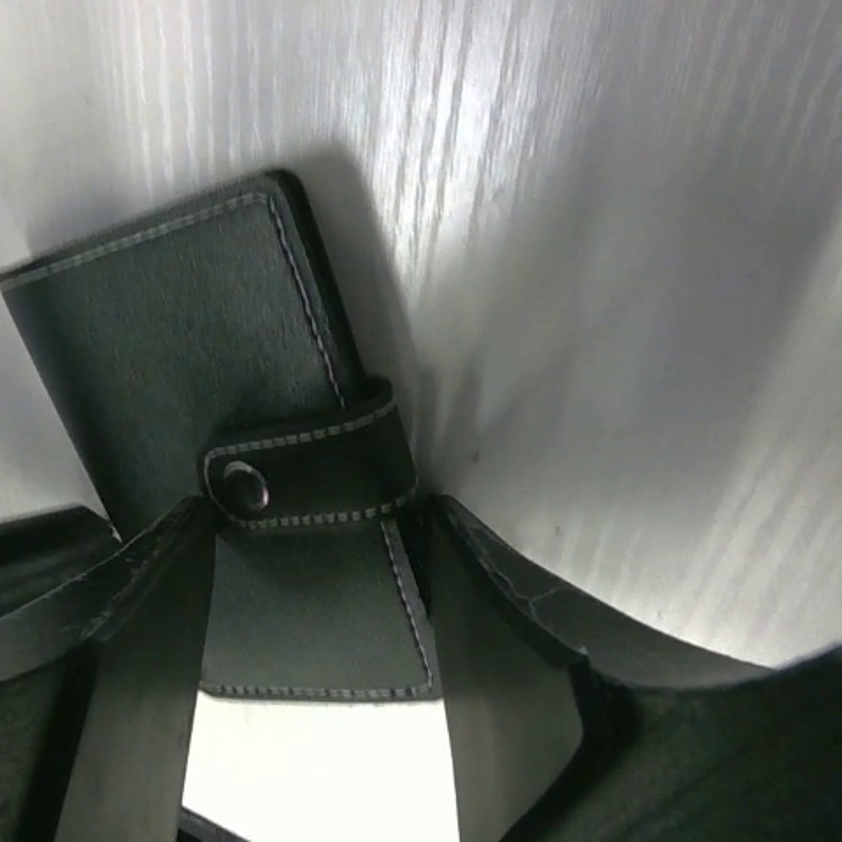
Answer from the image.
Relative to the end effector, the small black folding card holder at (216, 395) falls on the left.
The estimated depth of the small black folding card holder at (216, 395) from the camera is 14 cm.
